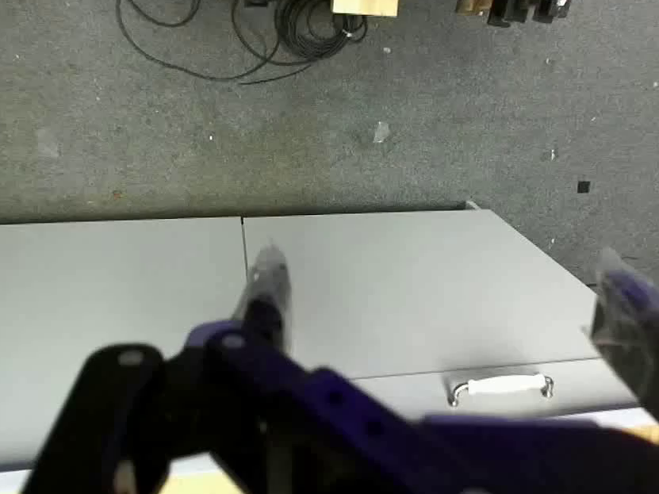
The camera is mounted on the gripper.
- the speckled grey floor @ 285,151 distance from lens (cm): 116.7
- the surface at 339,147 distance from lens (cm): 118.3
- the surface at 325,457 distance from lens (cm): 8.4
- the surface at 380,198 distance from lens (cm): 124.1
- the surface at 359,166 distance from lens (cm): 120.7
- the surface at 75,433 distance from lens (cm): 8.9
